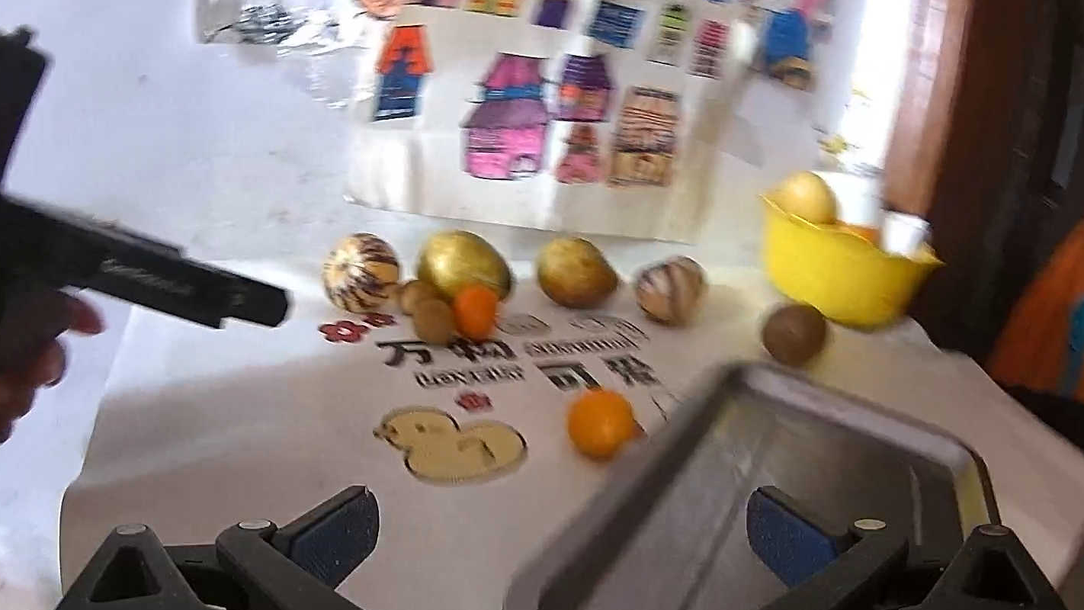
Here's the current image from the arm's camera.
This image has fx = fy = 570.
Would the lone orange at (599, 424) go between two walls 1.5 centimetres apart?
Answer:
nope
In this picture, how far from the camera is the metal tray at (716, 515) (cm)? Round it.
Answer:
roughly 25 centimetres
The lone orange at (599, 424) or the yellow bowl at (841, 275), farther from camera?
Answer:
the yellow bowl
